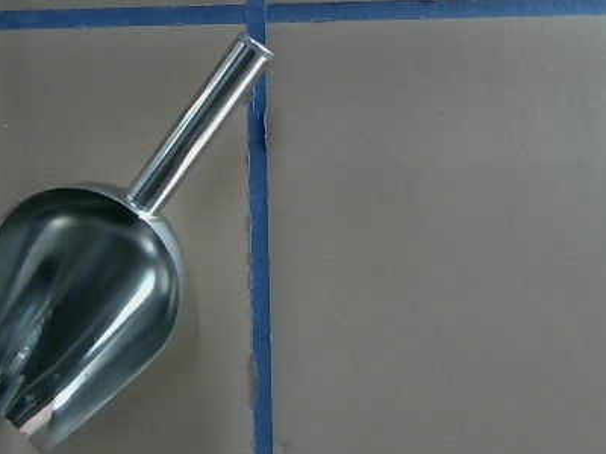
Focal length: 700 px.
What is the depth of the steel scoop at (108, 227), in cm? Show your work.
Real span ≈ 7.6 cm
Endpoints: (32, 195), (181, 259)
Span in the image = √((181 − 32)² + (259 − 195)²) = 162 px
Depth = focal length × real span / span in the image = 700 × 7.6 / 162 = 32.8 cm
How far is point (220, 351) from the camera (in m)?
0.370
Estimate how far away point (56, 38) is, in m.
0.371
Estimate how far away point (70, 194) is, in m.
0.328
